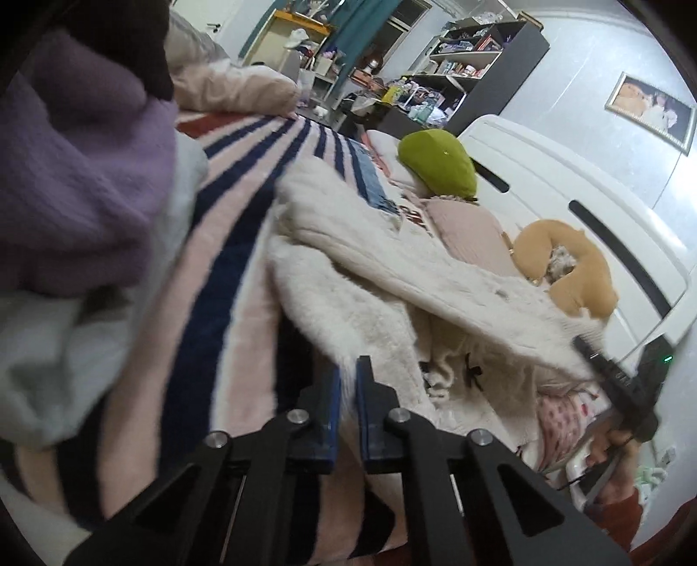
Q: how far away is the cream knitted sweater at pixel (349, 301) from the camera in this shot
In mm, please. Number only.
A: 170
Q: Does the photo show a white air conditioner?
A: No
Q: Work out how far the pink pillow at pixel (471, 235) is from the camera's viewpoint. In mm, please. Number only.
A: 649
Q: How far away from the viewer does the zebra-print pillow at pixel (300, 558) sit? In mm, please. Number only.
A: Can't see any zebra-print pillow
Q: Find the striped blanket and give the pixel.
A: (227, 244)
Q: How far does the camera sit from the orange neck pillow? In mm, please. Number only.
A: 578
